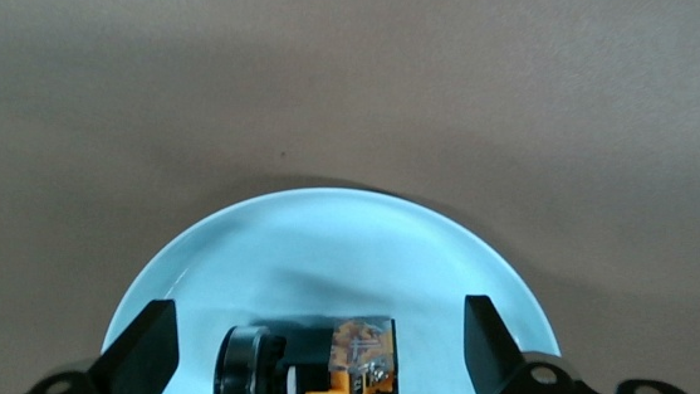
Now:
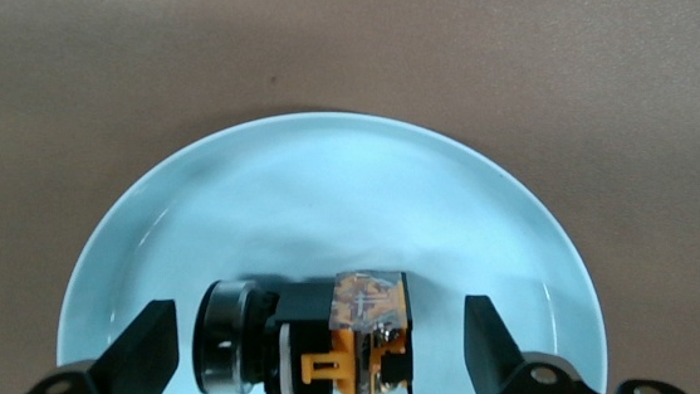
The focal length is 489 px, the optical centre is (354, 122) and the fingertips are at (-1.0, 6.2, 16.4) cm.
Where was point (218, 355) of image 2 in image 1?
[235, 392]
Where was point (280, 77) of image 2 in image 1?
[289, 152]
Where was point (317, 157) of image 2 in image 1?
[320, 222]
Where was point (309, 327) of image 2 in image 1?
[312, 369]
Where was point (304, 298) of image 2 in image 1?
[307, 343]
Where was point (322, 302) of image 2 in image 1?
[322, 347]
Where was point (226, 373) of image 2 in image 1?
out of view
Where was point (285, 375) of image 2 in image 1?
out of view
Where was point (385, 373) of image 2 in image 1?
out of view
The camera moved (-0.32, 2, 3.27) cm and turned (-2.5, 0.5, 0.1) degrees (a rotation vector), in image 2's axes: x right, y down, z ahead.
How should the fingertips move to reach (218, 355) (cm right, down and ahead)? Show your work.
Same point in image 1: (235, 392)
Lens distortion: small
With the camera's turn undone = (235, 392) rotated by (2.5, -0.5, -0.1) degrees = (234, 366)
Disparity in x = 234 − 218 = 16 px
Pixels from centre = 234 − 354 = -120 px
Depth = (focal length × move right − pixels from centre × move ahead) / disparity = (489 × (-0.32) − (-120) × 3.27) / 16 = (-156.48 − (-392.4)) / 16 = 235.92 / 16 = 14.7 cm
Right of the camera = (x − centre x) × depth / focal length = (218 − 354) × 14.7 / 489 = -4.1 cm
Down from the camera = (y − centre y) × depth / focal length = (355 − 122) × 14.7 / 489 = 7.0 cm
From the fingertips = (right, down, depth) − fingertips = (-4.1, 7.0, 14.7) − (-1.0, 6.2, 16.4) = (-3.1, 0.8, -1.7) cm
If I closed now, would that point be between the fingertips? maybe
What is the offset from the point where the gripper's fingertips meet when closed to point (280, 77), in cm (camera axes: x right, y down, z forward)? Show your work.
Same point in image 1: (289, 152)
Lens distortion: small
With the camera's turn undone = (289, 152) rotated by (2.5, -0.5, -0.1) degrees = (285, 131)
Disparity in y = 131 − 77 = 54 px
Pixels from centre = 131 − 122 = 9 px
Depth = (focal length × move down − pixels from centre × move ahead) / disparity = (489 × 2 − 9 × 3.27) / 54 = (978 − 29.43) / 54 = 948.57 / 54 = 17.6 cm
Right of the camera = (x − centre x) × depth / focal length = (280 − 354) × 17.6 / 489 = -2.7 cm
Down from the camera = (y − centre y) × depth / focal length = (77 − 122) × 17.6 / 489 = -1.6 cm
From the fingertips = (right, down, depth) − fingertips = (-2.7, -1.6, 17.6) − (-1.0, 6.2, 16.4) = (-1.7, -7.8, 1.2) cm
If I closed now, would that point be between the fingertips? no
